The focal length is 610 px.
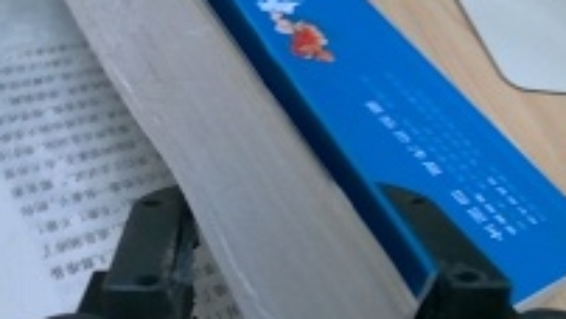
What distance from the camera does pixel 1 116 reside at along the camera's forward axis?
0.573 feet

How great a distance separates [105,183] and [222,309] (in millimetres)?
49

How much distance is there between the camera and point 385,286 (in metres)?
0.086

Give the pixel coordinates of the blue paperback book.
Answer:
(360, 76)

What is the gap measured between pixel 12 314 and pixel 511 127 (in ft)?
0.683

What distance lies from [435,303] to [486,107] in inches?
8.00

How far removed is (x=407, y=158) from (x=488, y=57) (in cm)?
14.2

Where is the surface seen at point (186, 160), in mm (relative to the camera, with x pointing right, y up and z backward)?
(-18, 0, -112)

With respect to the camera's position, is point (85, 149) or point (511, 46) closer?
point (85, 149)

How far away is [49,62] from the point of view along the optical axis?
0.194 m

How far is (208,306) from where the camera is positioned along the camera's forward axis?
0.532 feet

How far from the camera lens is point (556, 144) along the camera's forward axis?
26.5cm

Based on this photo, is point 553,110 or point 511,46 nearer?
point 553,110

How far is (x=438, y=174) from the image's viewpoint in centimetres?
17.4

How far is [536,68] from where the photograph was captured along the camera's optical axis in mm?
298

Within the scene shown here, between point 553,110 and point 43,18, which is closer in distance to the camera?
point 43,18

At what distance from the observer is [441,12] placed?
30.9 centimetres

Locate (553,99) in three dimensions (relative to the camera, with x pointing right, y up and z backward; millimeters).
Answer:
(120, 27, -287)
